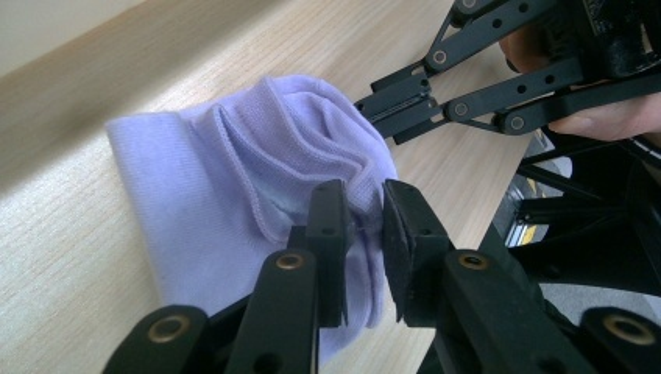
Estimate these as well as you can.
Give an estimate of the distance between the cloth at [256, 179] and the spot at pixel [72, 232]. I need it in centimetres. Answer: roughly 6.0 centimetres
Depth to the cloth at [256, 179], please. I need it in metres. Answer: roughly 0.104 metres
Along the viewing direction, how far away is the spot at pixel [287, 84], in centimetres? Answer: roughly 11.6 centimetres
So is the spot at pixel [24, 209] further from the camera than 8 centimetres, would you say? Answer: yes
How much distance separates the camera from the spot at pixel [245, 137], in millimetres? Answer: roughly 103 millimetres
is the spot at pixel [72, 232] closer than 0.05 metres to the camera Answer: no
